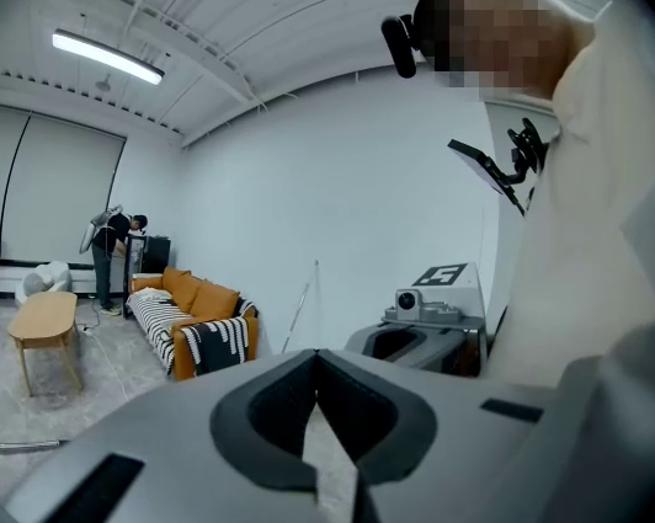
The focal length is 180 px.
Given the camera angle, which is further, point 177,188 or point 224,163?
point 177,188

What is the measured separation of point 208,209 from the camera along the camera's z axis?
6.548ft

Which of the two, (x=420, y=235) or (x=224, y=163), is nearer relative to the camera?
(x=420, y=235)

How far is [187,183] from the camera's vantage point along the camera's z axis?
2340mm

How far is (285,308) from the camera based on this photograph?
143.4 centimetres

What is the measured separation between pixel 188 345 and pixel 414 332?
1.25 m

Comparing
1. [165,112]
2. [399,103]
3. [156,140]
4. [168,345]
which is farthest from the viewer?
[156,140]

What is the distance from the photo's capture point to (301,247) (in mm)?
1402

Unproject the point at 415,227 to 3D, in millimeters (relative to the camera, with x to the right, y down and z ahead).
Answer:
(537, -208, 1081)

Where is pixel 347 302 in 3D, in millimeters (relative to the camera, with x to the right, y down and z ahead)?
(138, 272, 1232)

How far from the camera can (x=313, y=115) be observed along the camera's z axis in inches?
56.03

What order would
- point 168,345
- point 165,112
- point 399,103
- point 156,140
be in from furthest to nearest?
point 156,140, point 165,112, point 399,103, point 168,345

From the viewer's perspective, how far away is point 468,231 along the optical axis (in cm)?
95.2

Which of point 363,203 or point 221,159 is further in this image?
point 221,159

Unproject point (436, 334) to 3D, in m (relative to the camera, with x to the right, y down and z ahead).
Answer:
(0.097, 0.064, 0.149)

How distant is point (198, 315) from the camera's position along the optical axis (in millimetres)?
1390

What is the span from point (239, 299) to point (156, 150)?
3062 mm

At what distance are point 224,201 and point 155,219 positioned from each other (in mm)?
1631

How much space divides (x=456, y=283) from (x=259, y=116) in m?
2.47

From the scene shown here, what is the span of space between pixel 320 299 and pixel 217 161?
220.6 cm

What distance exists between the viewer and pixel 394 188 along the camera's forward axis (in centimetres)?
113.8

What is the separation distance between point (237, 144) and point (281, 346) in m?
2.26

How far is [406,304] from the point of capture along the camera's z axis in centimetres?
19.6
